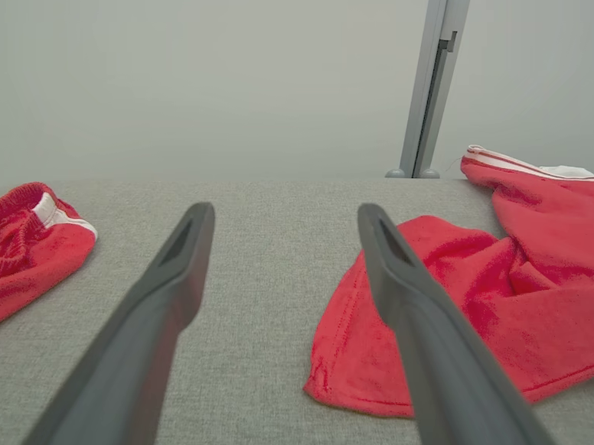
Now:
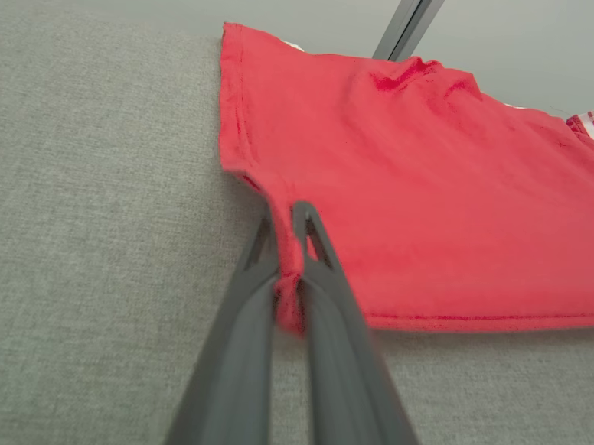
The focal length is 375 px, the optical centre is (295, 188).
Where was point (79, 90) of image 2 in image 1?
hidden
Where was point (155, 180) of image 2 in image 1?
[240, 268]
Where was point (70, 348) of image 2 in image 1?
[205, 361]
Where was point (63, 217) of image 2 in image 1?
hidden
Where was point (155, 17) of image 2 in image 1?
[223, 174]
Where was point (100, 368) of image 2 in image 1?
[223, 370]
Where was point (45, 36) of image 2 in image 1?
[162, 200]
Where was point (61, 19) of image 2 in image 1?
[169, 188]
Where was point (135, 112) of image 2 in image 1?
[222, 232]
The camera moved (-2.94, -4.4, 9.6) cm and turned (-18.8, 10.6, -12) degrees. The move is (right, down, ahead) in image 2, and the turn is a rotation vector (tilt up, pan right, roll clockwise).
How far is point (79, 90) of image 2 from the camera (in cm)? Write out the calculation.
Same point in image 1: hidden, so can't triangulate
Depth by eye ≈ 21.5 cm
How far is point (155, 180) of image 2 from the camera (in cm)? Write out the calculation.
Same point in image 1: (240, 268)
Lens distortion: small
Corrected for the turn = (240, 268) rotated by (18.8, -10.6, 12) degrees = (164, 124)
Disparity in y = 124 - 180 = -56 px
Pixels from centre = 124 - 188 = -64 px
Depth = (focal length × move down - pixels from centre × move ahead) / disparity = (375 × (-4.4) - (-64) × 9.6) / (-56) = (-1650 - (-614.4)) / (-56) = -1035.6 / (-56) = 18.5 cm
